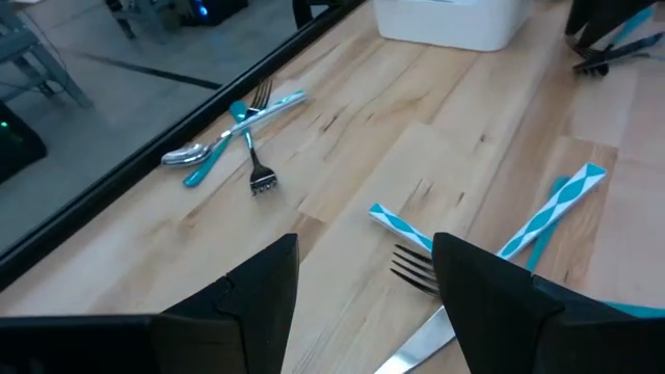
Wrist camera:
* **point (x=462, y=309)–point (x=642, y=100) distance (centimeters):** 36
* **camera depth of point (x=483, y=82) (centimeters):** 37
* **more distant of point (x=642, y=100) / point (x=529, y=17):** point (x=529, y=17)
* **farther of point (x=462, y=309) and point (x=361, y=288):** point (x=361, y=288)
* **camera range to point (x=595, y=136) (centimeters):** 29
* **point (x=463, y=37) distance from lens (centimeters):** 41
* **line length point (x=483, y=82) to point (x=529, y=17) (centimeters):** 17
